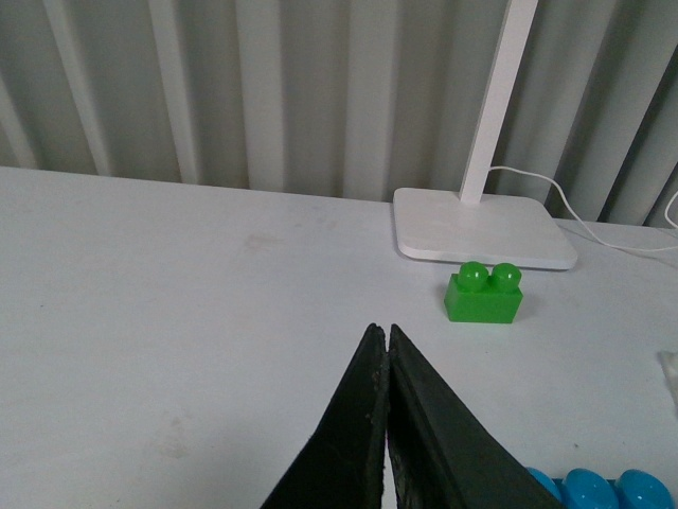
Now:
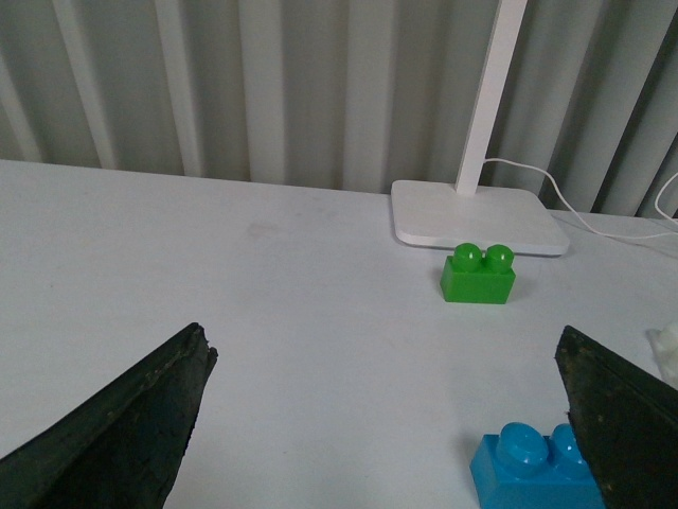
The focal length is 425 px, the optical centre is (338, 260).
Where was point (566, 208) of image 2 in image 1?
[572, 217]
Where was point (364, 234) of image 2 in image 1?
[366, 247]
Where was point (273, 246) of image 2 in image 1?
[272, 260]
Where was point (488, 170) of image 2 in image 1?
[494, 177]
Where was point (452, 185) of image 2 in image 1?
[457, 193]
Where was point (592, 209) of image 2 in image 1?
[600, 217]
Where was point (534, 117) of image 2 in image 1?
[541, 123]
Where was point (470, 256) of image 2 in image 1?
[476, 275]
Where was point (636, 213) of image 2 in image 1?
[644, 222]
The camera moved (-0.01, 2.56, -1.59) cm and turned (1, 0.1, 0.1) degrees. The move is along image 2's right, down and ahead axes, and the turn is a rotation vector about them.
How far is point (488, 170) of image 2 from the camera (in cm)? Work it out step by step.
In image 1: (494, 177)
Lens distortion: small
Without the rotation = (494, 177) rotated by (-1, -0.1, -0.1) degrees = (493, 184)
Parallax in y = 184 - 170 = 14 px
Pixels from centre = 184 - 260 = -76 px
Depth = (focal length * move down - pixels from centre * move ahead) / parallax = (425 * 2.56 - (-76) * (-1.59)) / 14 = (1088 - 120.84) / 14 = 967.16 / 14 = 69.1 cm
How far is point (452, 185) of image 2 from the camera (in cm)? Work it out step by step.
In image 1: (457, 193)
Lens distortion: small
Without the rotation = (457, 193) rotated by (-1, -0.1, -0.1) degrees = (456, 200)
Parallax in y = 200 - 185 = 15 px
Pixels from centre = 200 - 260 = -60 px
Depth = (focal length * move down - pixels from centre * move ahead) / parallax = (425 * 2.56 - (-60) * (-1.59)) / 15 = (1088 - 95.4) / 15 = 992.6 / 15 = 66.2 cm
